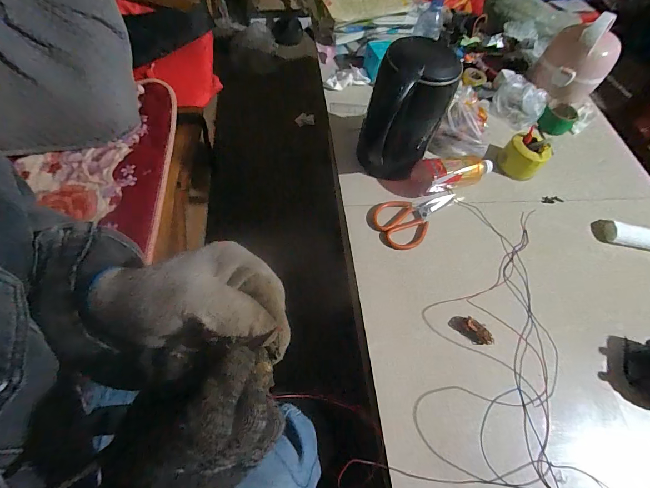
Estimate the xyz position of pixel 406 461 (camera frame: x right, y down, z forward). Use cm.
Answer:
(11.2, 29.8, 44.8)

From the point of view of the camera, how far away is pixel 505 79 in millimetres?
832

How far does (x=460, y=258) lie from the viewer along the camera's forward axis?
0.621 metres

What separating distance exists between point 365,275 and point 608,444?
43.7 cm

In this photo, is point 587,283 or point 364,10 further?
point 364,10

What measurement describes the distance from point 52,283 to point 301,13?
1.706 metres

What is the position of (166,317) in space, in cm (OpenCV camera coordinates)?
(-10.0, 4.6, 20.6)

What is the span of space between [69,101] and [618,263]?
1263mm

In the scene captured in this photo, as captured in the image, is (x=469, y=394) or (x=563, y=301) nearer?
(x=469, y=394)

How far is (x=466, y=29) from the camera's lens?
3.157ft

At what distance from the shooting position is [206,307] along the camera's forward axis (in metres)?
0.207

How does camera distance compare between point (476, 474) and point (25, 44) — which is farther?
point (25, 44)

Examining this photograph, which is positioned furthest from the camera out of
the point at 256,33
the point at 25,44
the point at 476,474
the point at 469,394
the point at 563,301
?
the point at 256,33

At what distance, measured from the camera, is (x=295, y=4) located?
1.466 metres

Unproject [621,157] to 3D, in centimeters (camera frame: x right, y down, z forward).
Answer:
(73.0, -21.4, 80.4)

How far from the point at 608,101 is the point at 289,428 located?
2.019 meters

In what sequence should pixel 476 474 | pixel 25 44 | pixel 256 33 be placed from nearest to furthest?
pixel 476 474 < pixel 25 44 < pixel 256 33

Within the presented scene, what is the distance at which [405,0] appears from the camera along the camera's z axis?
0.939 metres

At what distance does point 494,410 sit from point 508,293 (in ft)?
0.671

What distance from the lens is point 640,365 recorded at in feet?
1.756

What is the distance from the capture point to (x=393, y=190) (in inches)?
27.35

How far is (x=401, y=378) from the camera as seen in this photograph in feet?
1.680

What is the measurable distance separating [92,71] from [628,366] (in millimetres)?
1262
